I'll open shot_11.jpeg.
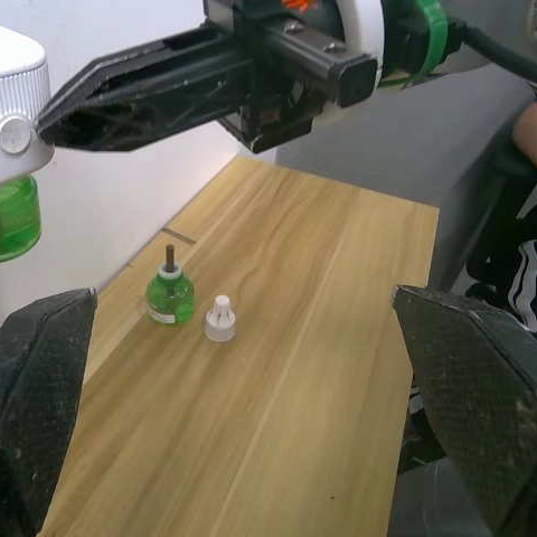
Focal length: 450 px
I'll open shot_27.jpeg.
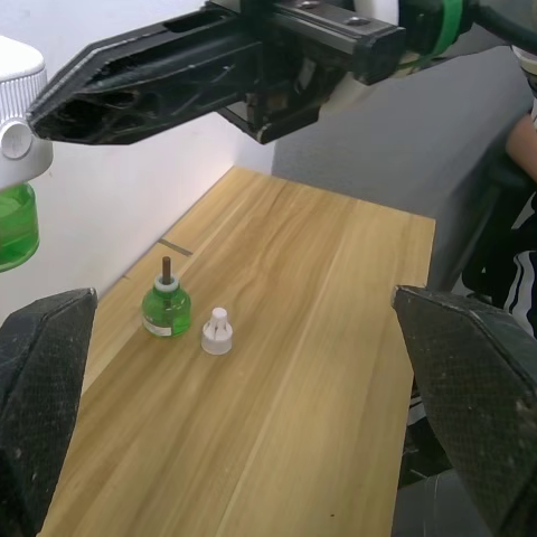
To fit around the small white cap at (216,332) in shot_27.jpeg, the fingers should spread 1.1 inches.
